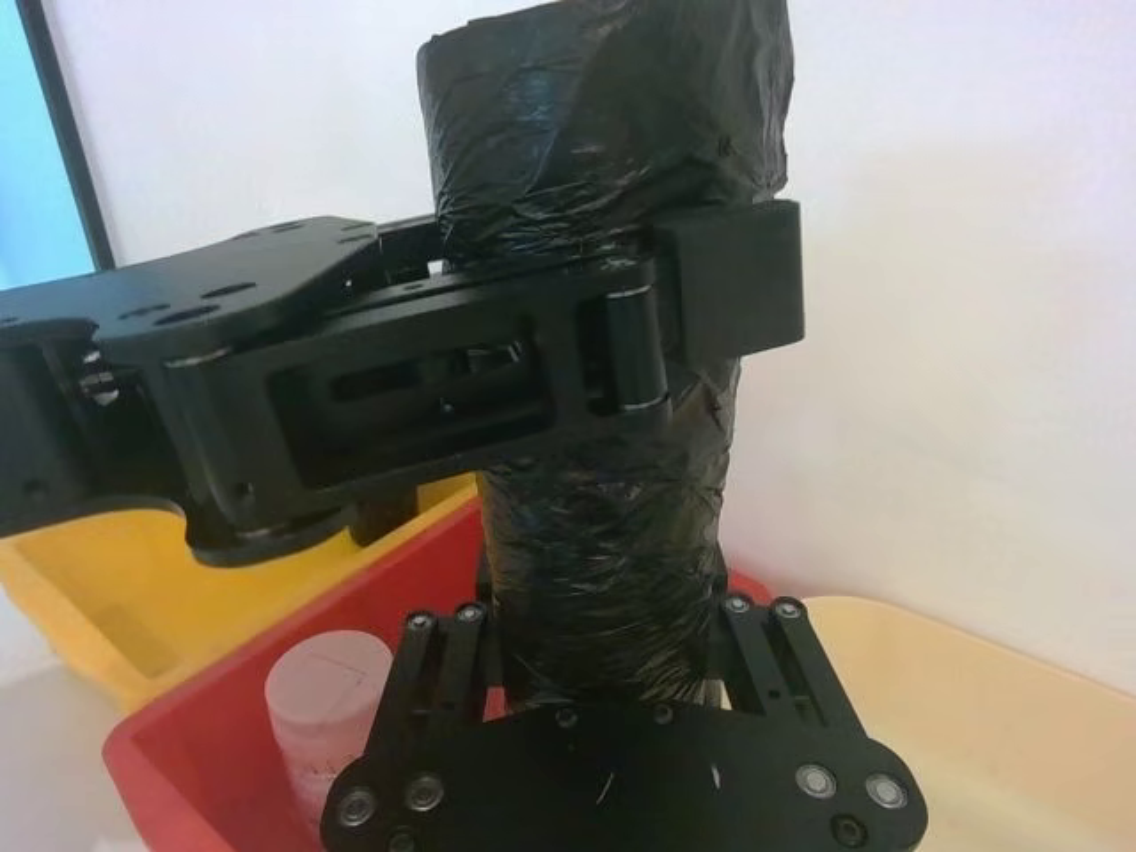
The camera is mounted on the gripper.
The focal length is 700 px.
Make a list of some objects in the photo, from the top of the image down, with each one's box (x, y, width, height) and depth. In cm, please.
yellow plastic bin: [0, 476, 476, 236]; 42.3 cm
red plastic bin: [103, 501, 380, 351]; 29.0 cm
beige plastic bin: [809, 598, 327, 254]; 29.8 cm

